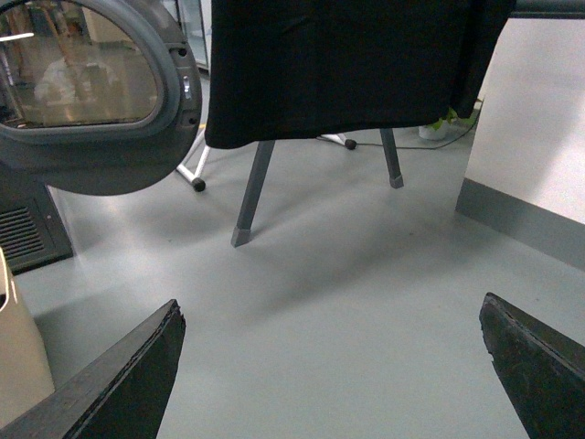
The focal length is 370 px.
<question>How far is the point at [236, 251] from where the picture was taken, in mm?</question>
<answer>Estimated at 1037 millimeters.</answer>
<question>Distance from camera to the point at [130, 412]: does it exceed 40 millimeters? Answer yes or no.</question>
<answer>Yes</answer>
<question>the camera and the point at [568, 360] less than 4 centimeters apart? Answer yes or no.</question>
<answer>No</answer>
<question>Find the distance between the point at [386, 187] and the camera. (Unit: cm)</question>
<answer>The camera is 141.7 centimeters from the point at [386, 187].</answer>
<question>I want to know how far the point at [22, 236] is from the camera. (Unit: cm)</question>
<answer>It's 98.6 centimeters away.</answer>
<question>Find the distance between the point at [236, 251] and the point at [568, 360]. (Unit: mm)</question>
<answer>Around 990 millimeters.</answer>
